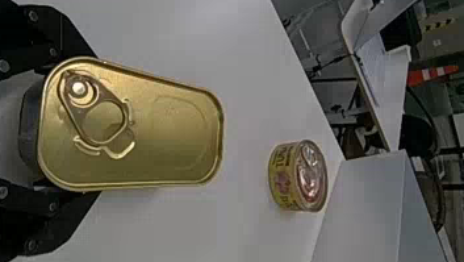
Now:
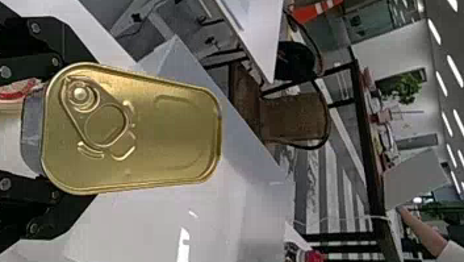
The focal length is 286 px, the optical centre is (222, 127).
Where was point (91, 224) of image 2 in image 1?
out of view
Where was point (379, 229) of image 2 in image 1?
out of view
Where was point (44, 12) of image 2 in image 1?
[308, 117]
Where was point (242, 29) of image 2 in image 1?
[377, 105]
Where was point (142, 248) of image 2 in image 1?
out of view
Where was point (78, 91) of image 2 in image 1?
moved
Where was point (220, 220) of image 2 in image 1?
out of view
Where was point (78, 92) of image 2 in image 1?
moved
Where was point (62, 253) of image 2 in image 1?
out of view
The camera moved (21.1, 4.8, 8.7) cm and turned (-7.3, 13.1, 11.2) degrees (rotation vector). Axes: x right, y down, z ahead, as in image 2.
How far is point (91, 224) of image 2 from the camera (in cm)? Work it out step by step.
Same point in image 1: out of view, so can't triangulate
Depth ≈ 29.5 cm
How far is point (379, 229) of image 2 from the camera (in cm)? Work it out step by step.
Same point in image 1: out of view, so can't triangulate
Depth ≈ 109.3 cm
